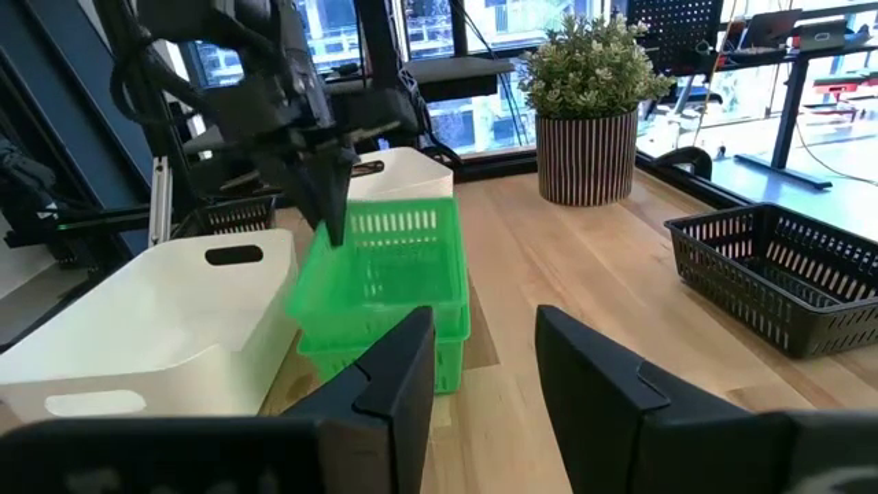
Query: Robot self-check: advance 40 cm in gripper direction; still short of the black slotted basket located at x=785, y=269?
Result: No.
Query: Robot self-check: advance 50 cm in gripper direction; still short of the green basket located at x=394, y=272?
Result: No.
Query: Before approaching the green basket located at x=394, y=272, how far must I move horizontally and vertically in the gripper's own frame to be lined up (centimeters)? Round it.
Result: Left by 6 cm and down by 11 cm.
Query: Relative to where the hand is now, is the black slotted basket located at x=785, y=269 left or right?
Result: Right.
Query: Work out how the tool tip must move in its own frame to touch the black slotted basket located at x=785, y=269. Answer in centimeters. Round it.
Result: Right by 30 cm, down by 11 cm and forward by 28 cm.
